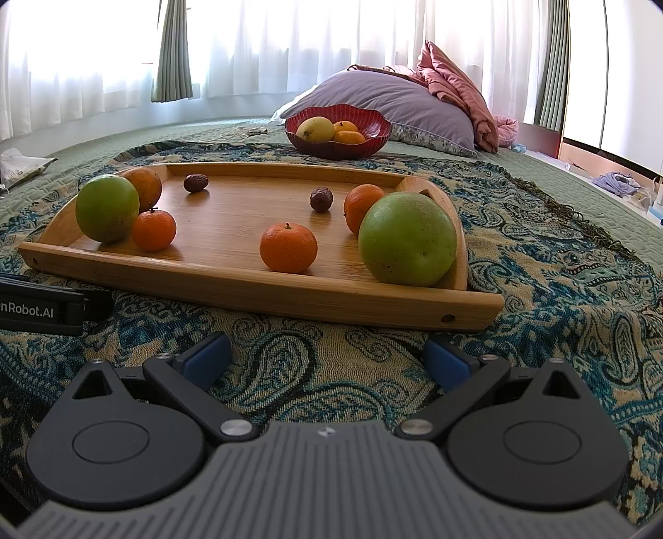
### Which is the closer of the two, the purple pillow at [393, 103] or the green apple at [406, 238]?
green apple

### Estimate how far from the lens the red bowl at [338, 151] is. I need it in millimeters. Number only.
524

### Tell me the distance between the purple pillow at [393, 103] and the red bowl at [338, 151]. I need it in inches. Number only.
19.1

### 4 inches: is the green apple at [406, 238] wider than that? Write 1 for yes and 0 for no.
0

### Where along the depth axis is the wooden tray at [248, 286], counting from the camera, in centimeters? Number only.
15.5

